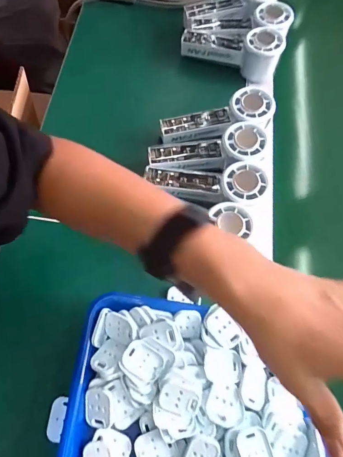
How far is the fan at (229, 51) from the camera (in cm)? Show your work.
Edge pixels: (183, 31), (275, 69)
Real size: about 15.3 cm
Size in the image = sqrt((275 - 183)^2 + (69 - 31)^2) = 100 px
Focal length: about 340 px
Depth = focal length * real size / size in the image = 340 * 15.3 / 100 = 52.0 cm
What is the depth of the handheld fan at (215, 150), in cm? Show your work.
Edge pixels: (150, 165), (267, 134)
Real size: about 15.8 cm
Size in the image = sqrt((267 - 150)^2 + (165 - 134)^2) = 121 px
Depth = focal length * real size / size in the image = 340 * 15.8 / 121 = 44.4 cm
